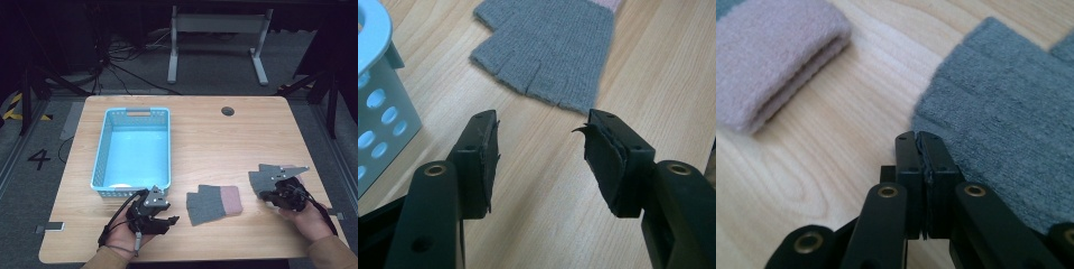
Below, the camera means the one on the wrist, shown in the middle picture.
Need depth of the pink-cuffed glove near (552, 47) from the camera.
18.4 cm
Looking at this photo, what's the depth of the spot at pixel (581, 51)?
18.7 cm
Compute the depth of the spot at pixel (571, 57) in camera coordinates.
18.3 cm
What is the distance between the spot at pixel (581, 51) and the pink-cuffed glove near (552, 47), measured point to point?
2.3 cm
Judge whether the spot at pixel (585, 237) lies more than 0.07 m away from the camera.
yes
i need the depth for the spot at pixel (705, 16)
23.4 cm
